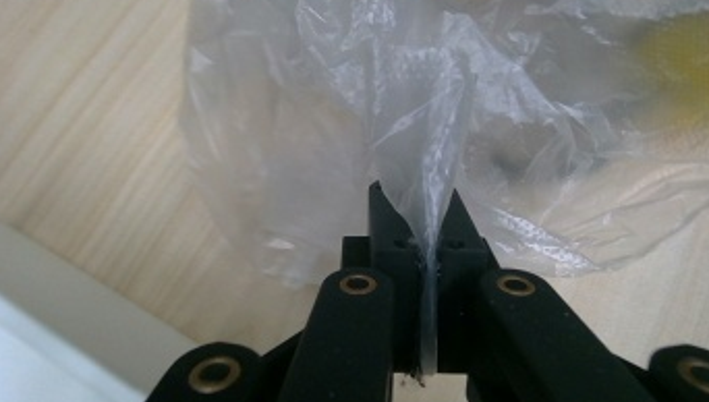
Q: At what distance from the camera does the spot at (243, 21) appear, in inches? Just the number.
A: 7.7
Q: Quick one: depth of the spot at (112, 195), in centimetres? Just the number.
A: 19.5
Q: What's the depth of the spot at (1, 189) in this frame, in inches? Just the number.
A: 8.0
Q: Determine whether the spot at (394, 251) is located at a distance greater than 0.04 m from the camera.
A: yes
